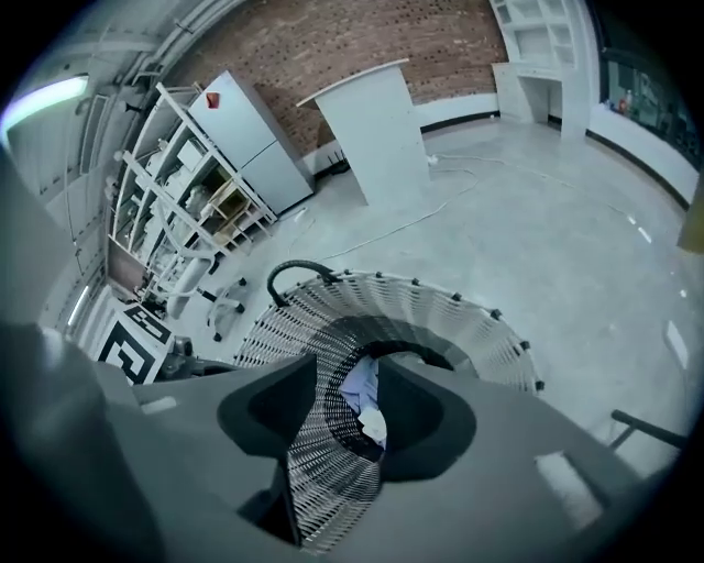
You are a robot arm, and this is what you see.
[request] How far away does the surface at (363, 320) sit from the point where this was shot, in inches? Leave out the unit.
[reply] 13.7
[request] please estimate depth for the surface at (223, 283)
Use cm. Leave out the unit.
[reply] 154.1
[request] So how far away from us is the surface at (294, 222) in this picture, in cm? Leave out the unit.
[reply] 145.8
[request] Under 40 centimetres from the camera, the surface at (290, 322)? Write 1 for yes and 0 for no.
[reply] 1
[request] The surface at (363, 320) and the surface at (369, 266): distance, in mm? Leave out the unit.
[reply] 441
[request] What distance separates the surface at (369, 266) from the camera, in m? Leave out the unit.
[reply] 0.763
